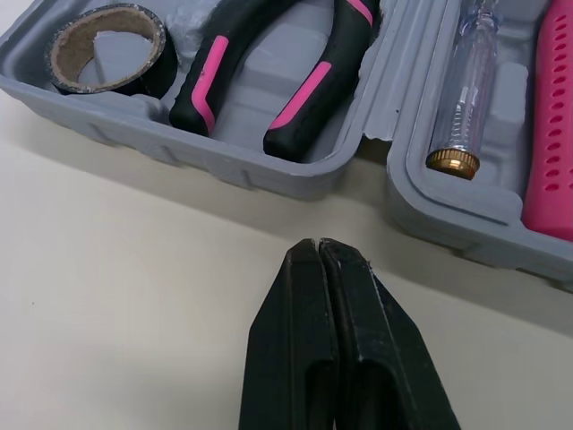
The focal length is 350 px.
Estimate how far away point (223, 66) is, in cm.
10.8
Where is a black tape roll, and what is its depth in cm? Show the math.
Position in the image: (70, 49)
Edge pixels: (48, 46), (176, 52)
Size in pixels = √((176 - 48)² + (52 - 46)²) = 128 px
Actual size ≈ 4.1 cm
Distance = focal length × actual size / size in pixels = 350 × 4.1 / 128 = 11.2 cm
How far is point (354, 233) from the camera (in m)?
0.10
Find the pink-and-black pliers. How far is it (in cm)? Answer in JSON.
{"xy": [237, 21], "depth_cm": 11.4}
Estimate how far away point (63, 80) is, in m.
0.11
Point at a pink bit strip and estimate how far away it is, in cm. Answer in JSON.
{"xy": [200, 93], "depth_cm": 10.2}
